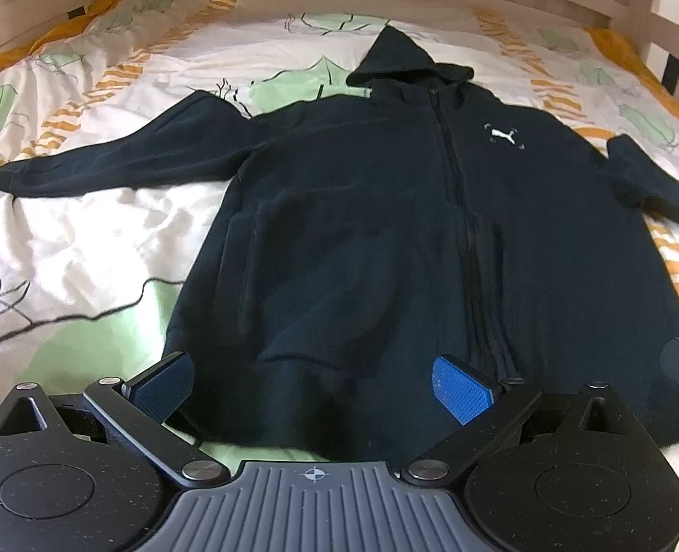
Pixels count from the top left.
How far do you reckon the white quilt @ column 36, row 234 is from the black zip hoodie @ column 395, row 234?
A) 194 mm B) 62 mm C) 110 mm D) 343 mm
D
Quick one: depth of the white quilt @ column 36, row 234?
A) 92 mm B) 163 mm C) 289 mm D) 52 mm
C
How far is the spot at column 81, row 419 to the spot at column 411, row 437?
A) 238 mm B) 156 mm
B
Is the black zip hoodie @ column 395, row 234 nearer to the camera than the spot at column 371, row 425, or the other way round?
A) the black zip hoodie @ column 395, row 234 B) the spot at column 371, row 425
B
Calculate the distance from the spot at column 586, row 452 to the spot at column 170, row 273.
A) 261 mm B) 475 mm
A
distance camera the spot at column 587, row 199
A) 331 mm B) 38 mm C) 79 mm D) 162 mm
A
